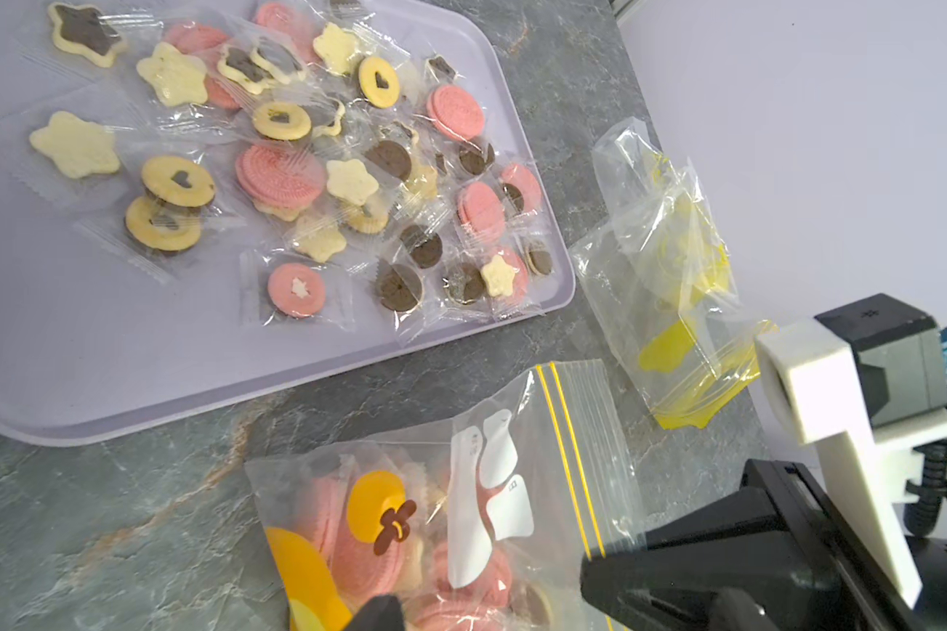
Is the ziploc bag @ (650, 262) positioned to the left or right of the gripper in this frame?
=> Right.
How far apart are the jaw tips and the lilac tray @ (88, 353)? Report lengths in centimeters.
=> 24.7 centimeters.
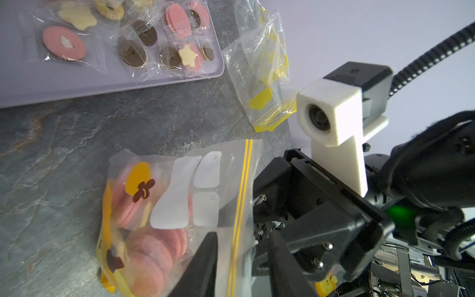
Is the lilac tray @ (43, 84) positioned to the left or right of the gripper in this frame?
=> Left.
